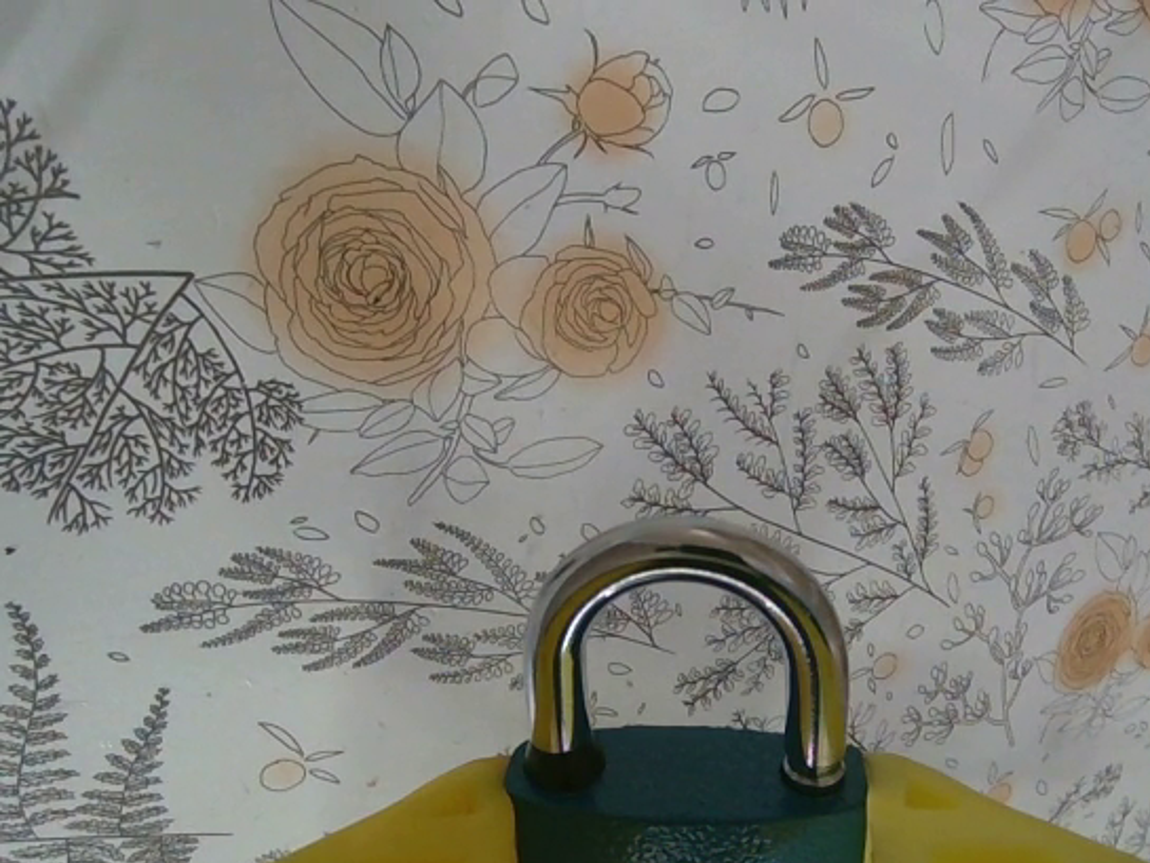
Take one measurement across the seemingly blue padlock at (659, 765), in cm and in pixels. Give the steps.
True size ≈ 3.7 cm
Opposite edges: (511, 765), (861, 765)
Size in pixels = 861 - 511 = 350 px
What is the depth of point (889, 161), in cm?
18.5
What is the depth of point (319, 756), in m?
0.172
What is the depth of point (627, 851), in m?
0.077
